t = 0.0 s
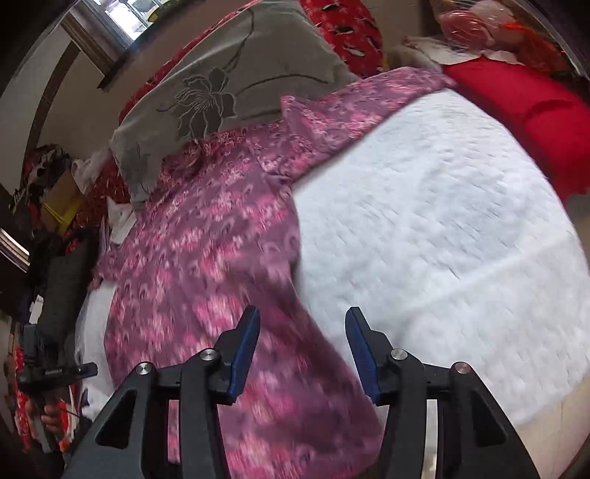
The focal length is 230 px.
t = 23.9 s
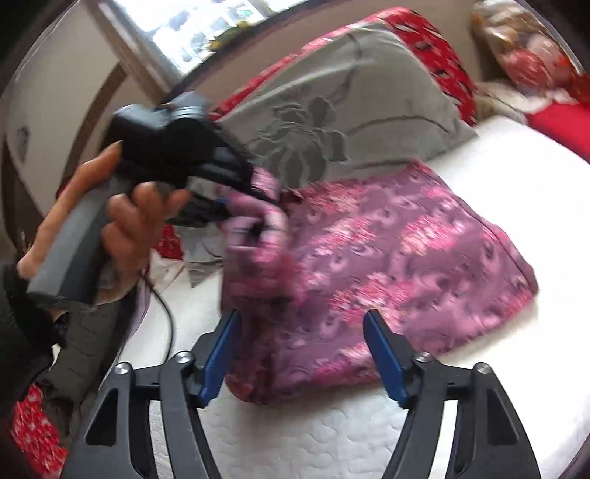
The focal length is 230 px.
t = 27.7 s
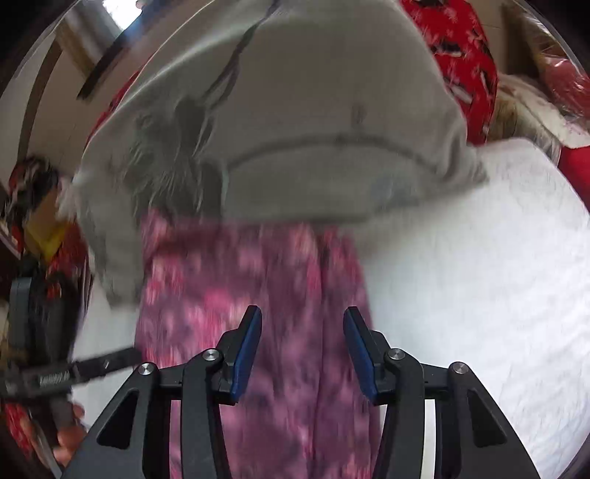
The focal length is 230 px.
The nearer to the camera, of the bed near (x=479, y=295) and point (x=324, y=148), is the bed near (x=479, y=295).
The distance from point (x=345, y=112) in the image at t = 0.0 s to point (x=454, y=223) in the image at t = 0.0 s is 25.2 cm.
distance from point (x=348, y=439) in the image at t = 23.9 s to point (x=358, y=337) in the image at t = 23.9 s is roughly 8.8 cm
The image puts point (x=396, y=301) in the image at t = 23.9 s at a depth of 17.3 cm.
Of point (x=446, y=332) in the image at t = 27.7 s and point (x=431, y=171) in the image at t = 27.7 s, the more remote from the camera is point (x=431, y=171) in the image at t = 27.7 s.
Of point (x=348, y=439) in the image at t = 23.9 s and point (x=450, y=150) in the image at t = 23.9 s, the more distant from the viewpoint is point (x=450, y=150) in the image at t = 23.9 s.
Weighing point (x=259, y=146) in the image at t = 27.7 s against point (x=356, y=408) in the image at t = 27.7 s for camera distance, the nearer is point (x=356, y=408) in the image at t = 27.7 s.
